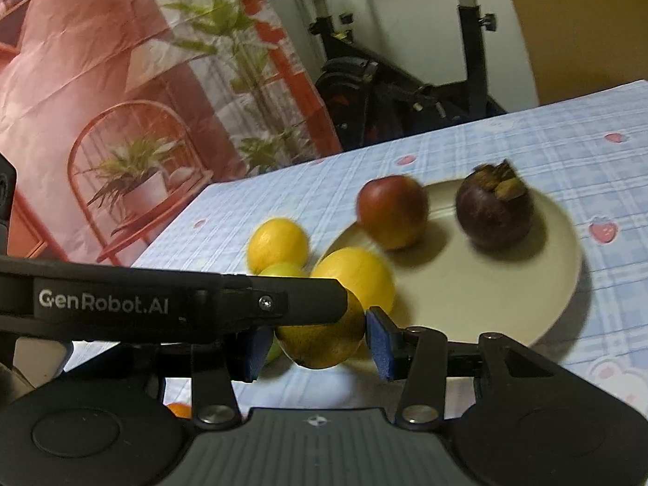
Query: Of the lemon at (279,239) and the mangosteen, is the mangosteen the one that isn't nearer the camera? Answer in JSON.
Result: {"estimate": "no"}
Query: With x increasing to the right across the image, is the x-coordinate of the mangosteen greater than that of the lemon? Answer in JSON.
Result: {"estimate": "yes"}
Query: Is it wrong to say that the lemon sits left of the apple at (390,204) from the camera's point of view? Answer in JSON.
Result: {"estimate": "no"}
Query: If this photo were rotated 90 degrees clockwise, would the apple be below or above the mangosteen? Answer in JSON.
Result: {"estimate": "above"}
